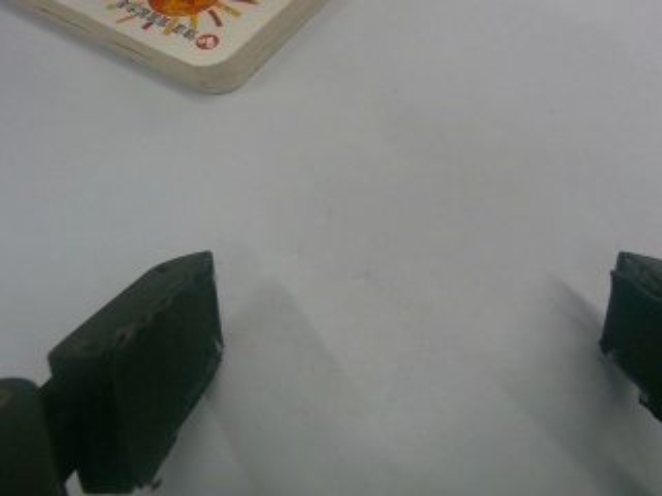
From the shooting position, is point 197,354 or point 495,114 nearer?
point 197,354

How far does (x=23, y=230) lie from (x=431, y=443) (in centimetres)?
11.2

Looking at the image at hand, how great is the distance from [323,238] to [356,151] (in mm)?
29

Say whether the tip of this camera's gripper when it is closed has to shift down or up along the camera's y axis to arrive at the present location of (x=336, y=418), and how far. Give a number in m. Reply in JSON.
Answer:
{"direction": "down", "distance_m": 0.028}

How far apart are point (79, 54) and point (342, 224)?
4.30 inches

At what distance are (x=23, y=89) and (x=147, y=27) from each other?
43 mm

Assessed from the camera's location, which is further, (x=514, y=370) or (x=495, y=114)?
(x=495, y=114)

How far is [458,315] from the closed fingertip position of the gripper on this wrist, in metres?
0.017

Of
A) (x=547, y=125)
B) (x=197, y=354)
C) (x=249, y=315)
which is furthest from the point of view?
(x=547, y=125)

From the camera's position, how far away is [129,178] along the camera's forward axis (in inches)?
4.97

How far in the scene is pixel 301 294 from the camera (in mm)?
106

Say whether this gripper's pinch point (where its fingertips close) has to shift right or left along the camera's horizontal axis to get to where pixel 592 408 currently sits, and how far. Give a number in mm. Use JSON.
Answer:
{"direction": "right", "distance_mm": 35}

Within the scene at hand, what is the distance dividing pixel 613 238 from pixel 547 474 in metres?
0.059

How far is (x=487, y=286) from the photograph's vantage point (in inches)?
4.03

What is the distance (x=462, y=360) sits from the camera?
95 millimetres

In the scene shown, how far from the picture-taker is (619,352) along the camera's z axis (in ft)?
0.263

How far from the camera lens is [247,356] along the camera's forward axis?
10.0 cm

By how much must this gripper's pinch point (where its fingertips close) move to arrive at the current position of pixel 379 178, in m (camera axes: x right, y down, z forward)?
(-0.006, -0.025, 0.009)

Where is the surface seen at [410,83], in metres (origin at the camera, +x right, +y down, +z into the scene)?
(0.025, -0.050, 0.136)

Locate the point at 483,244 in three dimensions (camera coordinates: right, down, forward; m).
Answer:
(0.037, -0.001, 0.108)

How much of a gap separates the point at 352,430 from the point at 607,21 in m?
0.154

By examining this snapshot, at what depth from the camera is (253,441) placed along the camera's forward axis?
91 mm

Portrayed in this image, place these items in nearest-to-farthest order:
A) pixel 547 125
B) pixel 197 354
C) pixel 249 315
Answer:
1. pixel 197 354
2. pixel 249 315
3. pixel 547 125

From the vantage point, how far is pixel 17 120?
0.140 metres

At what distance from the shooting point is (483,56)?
5.49 inches

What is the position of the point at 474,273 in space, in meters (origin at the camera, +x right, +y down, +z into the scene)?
(0.034, 0.006, 0.104)
